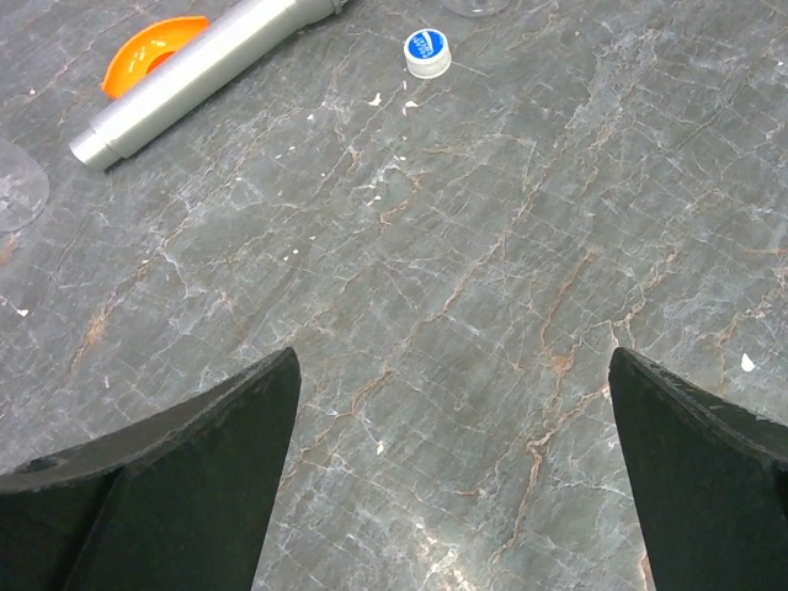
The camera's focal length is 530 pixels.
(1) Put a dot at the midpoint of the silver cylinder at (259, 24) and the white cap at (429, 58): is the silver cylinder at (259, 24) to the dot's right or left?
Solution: left
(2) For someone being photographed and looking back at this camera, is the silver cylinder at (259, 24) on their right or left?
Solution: right
